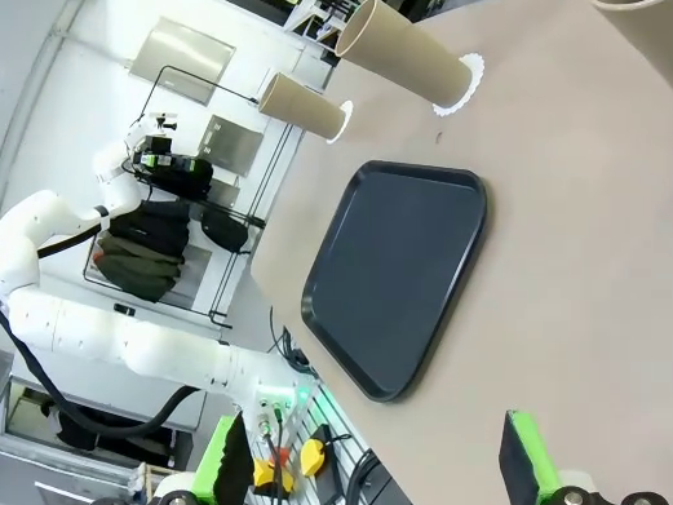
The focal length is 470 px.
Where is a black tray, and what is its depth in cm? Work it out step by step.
Location: (394, 258)
Endpoints: (345, 369), (434, 167)
Span in pixels = sqrt((434 - 345)**2 + (369 - 167)**2) = 221 px
Real span ~ 26.3 cm
Depth = focal length * real span / span in pixels = 470 * 26.3 / 221 = 55.9 cm
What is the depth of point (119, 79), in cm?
332.5
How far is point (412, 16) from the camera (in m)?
2.676
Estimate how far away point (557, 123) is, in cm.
39.4
